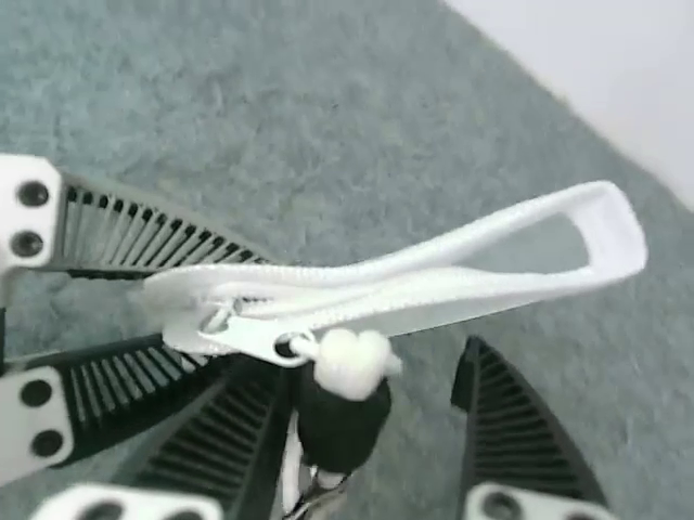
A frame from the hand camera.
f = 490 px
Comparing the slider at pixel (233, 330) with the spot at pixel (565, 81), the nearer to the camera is the slider at pixel (233, 330).
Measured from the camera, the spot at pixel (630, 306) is 40cm away.
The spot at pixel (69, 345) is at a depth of 27cm.
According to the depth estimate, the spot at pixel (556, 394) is 34cm from the camera.
